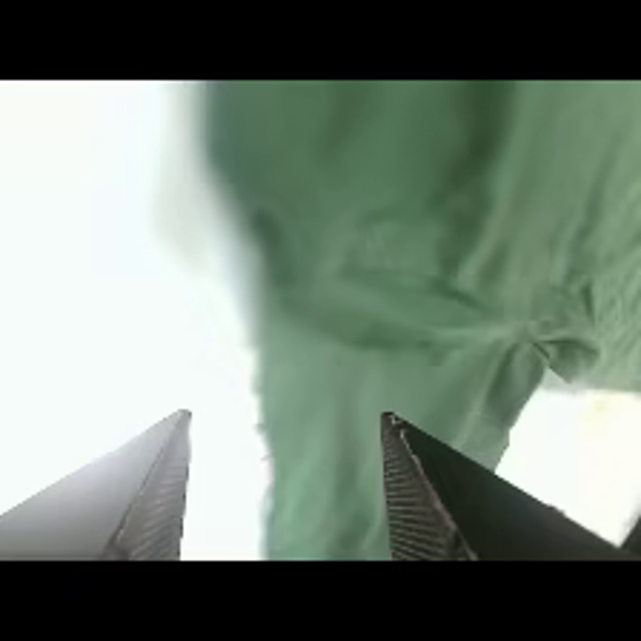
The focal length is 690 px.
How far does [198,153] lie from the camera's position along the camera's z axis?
184 mm

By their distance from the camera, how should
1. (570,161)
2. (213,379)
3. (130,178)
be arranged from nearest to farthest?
(130,178) < (213,379) < (570,161)

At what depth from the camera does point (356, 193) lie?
22.7cm

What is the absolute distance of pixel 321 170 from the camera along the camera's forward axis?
8.39 inches

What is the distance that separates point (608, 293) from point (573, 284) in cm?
4.5

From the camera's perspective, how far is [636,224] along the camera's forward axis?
375mm

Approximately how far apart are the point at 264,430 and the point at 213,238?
0.087 metres

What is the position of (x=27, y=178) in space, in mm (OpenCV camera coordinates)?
(-62, -35, 158)

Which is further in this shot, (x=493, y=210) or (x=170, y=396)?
(x=493, y=210)

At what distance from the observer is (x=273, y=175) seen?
0.664 ft

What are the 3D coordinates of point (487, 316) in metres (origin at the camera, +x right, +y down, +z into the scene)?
(0.087, -0.007, 0.317)

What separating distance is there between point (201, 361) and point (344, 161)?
7.8 centimetres

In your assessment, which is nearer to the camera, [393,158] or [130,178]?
[130,178]

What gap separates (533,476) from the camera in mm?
464

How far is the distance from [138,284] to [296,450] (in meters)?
0.113

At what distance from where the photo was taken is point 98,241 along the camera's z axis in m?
0.177

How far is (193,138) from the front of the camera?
0.593ft

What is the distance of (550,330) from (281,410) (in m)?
0.183

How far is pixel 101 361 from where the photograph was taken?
195 mm

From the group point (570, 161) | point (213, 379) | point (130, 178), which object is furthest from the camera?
point (570, 161)

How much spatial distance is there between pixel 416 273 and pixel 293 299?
6.1cm

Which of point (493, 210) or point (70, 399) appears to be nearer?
point (70, 399)

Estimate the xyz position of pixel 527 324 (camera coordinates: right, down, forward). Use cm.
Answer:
(11.6, -0.3, 34.8)
